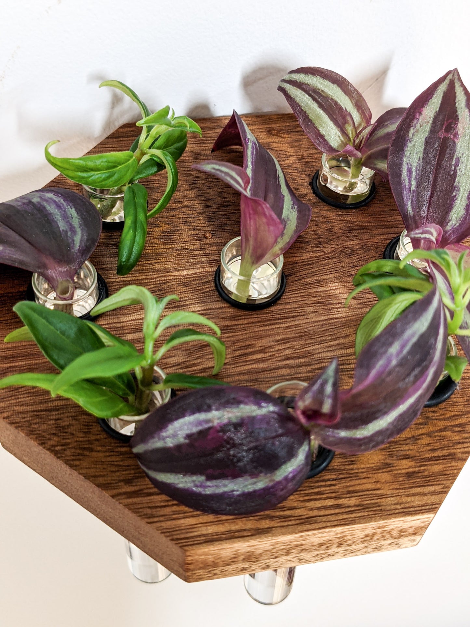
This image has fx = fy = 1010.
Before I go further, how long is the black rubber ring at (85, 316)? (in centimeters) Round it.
Around 3 cm.
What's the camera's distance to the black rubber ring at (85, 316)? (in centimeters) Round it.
Around 34 cm.
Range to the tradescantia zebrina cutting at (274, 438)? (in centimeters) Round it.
Around 27 cm.
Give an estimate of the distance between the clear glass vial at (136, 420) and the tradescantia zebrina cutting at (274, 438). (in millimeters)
Around 55 mm.
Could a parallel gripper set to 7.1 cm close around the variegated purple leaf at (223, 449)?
Yes.
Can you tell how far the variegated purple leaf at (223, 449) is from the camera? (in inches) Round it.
Around 11 in.
